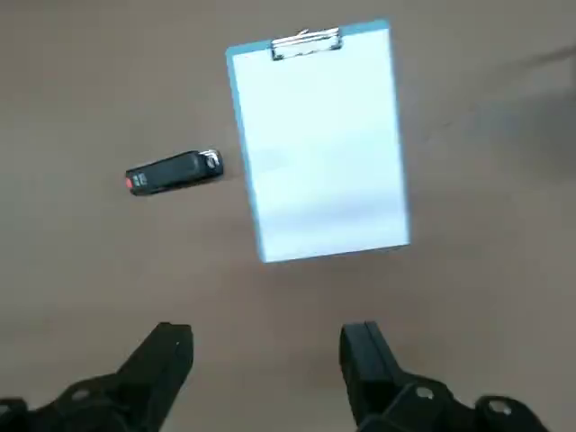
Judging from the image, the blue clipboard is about 12.1 inches long.
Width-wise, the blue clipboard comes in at 8.6 inches.
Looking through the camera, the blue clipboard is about 18.9 inches away.
